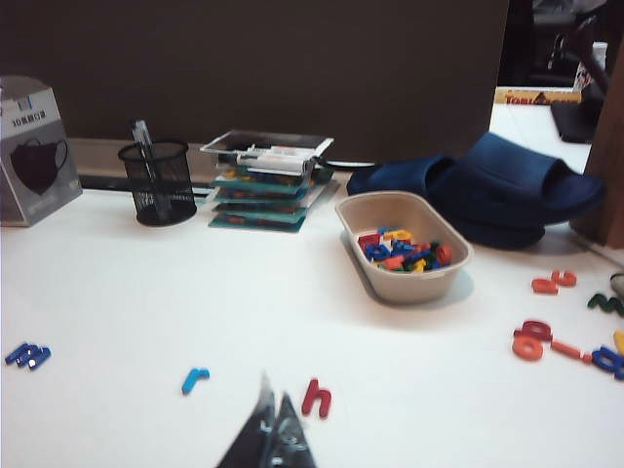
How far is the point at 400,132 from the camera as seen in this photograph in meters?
0.70

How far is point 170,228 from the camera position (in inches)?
23.96

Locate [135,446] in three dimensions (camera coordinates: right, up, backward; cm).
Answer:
(-13.0, -15.2, -31.6)

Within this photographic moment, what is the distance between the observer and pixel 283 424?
0.279 feet

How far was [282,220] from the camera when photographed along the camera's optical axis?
59.2cm

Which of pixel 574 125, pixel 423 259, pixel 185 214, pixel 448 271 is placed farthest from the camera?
pixel 574 125

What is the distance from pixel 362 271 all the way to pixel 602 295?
239mm

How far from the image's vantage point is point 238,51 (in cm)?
69.0

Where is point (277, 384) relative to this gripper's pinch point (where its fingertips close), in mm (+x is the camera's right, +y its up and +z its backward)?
(-24, -87, -266)

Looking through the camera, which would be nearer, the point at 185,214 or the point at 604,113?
the point at 604,113

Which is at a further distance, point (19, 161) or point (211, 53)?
point (211, 53)

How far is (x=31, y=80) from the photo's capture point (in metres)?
0.64

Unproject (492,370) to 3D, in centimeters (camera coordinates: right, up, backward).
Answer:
(14.5, -11.4, -36.8)

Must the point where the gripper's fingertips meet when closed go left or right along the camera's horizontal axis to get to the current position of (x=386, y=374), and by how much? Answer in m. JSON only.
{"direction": "right", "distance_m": 0.066}

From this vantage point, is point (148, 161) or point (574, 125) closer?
point (148, 161)

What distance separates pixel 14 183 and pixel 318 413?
1.731 feet

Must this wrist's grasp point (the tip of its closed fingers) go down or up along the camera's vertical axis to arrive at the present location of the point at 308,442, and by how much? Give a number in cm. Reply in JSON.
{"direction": "down", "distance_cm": 11.1}

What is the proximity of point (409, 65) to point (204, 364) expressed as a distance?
1.636ft

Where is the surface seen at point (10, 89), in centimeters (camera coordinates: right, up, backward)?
(-43.8, 20.5, -63.2)

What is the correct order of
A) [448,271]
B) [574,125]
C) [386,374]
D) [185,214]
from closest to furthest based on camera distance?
[386,374] → [448,271] → [185,214] → [574,125]

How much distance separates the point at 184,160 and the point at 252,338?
30.5 centimetres

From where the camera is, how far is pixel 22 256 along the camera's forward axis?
55.4 centimetres

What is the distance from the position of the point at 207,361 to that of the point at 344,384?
0.400 ft

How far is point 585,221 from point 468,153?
0.562 feet

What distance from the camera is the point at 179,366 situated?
38.4 cm

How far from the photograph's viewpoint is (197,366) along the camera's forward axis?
383mm

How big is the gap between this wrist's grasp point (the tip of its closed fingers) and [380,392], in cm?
27.7
